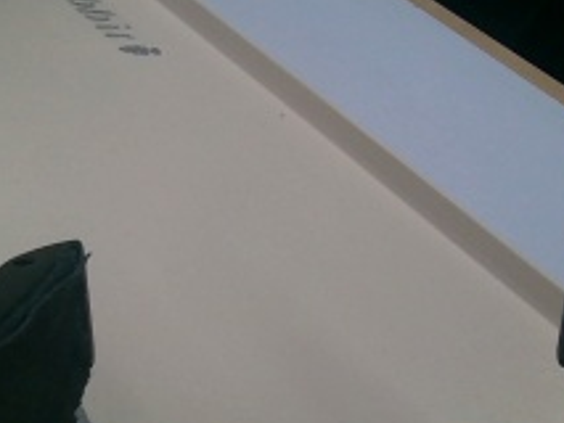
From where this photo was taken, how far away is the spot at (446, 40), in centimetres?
Around 42.9 centimetres.
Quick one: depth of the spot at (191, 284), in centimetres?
It's roughly 19.0 centimetres from the lens.
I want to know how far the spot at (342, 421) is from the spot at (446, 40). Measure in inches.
Best guess: 13.2 inches.
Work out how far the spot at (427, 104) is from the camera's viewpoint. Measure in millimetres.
Maybe 345 millimetres.
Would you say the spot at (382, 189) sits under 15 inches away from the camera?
Yes
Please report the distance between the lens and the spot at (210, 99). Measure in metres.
That's 0.269 metres.
